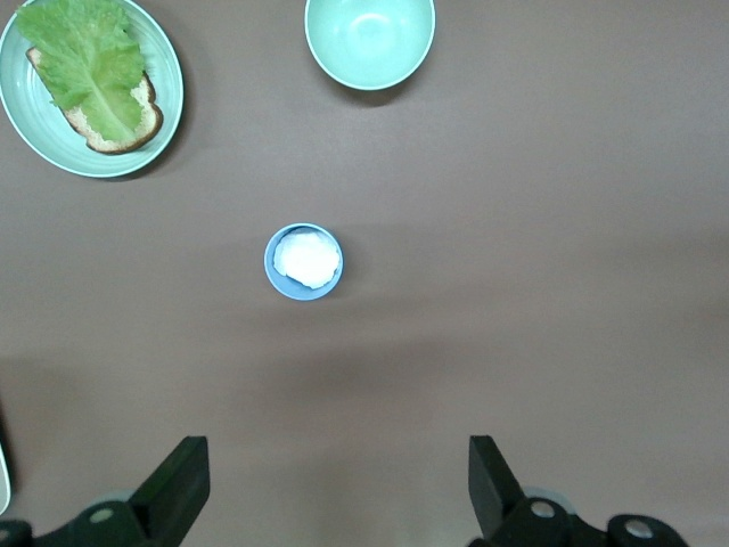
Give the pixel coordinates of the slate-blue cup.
(303, 261)
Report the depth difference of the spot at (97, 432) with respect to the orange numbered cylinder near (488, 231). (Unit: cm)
can't see any orange numbered cylinder
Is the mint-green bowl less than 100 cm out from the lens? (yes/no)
yes
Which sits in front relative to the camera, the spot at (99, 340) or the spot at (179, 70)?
the spot at (179, 70)
